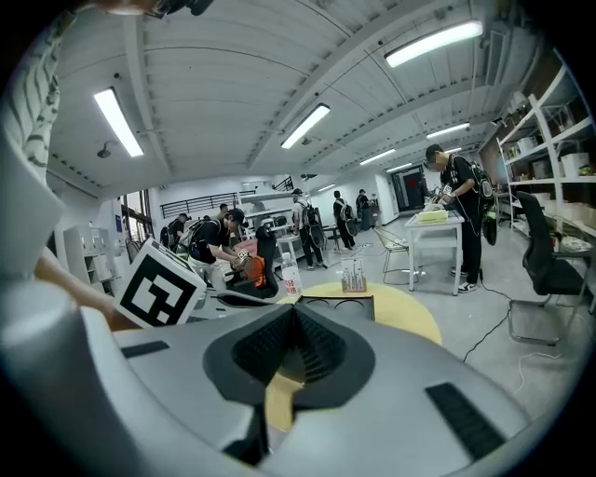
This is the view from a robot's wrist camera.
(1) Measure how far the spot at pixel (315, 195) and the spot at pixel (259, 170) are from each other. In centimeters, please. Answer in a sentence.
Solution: The 3D distance between the spot at pixel (315, 195) and the spot at pixel (259, 170) comes to 219.7 cm.
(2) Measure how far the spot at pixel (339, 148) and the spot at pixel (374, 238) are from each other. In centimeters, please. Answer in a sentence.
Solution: The 3D distance between the spot at pixel (339, 148) and the spot at pixel (374, 238) comes to 280.2 cm.
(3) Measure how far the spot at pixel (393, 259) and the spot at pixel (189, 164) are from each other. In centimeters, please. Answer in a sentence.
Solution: The 3D distance between the spot at pixel (393, 259) and the spot at pixel (189, 164) comes to 464.5 cm.
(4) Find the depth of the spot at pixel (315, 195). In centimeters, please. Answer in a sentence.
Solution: The spot at pixel (315, 195) appears at a camera distance of 499.3 cm.
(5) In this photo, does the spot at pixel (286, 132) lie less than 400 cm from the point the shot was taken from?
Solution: yes
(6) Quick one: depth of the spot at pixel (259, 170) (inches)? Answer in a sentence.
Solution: The range from the camera to the spot at pixel (259, 170) is 144.1 in.
